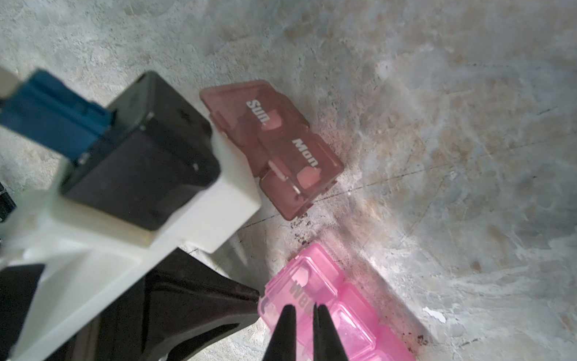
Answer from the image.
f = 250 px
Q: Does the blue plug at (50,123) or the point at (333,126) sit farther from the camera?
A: The point at (333,126)
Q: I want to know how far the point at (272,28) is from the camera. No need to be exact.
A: 14 centimetres
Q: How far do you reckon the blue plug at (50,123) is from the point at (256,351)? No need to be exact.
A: 18 centimetres
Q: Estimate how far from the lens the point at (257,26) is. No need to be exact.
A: 14 centimetres
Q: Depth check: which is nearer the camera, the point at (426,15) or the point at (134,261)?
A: The point at (134,261)
